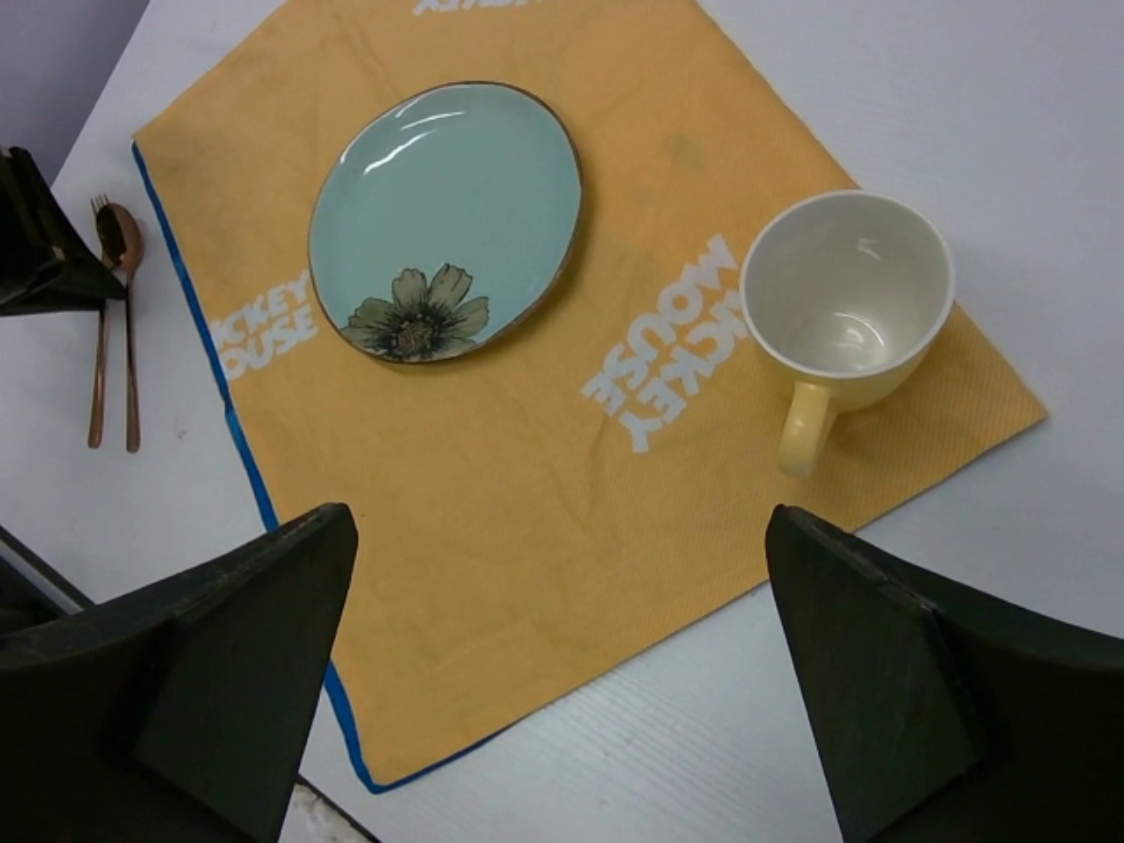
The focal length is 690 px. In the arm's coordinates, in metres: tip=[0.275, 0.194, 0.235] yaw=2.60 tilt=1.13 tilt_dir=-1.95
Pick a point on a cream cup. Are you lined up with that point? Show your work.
Cream cup: at (849, 302)
Spot straight below the gripper: (704, 560)
Gap right in the image ≈ 0.082 m
Gap up in the image ≈ 0.129 m
Image right, in the arm's axes = (cos(yaw), sin(yaw)) = (cos(2.60), sin(2.60)) = (-0.857, 0.516)
Image up, in the arm's axes = (-sin(yaw), cos(yaw)) = (-0.516, -0.857)
Move = gap right × image right + gap up × image up = 0.082 × (-0.857, 0.516) + 0.129 × (-0.516, -0.857) = (-0.137, -0.068) m
New position = tip + move = (0.275, 0.194) + (-0.137, -0.068) = (0.138, 0.126) m
Length of the move = √((-0.137)² + (-0.068)²) = 0.153 m
Lined up (within 0.02 m)? 0.153 ≥ 0.02, so no
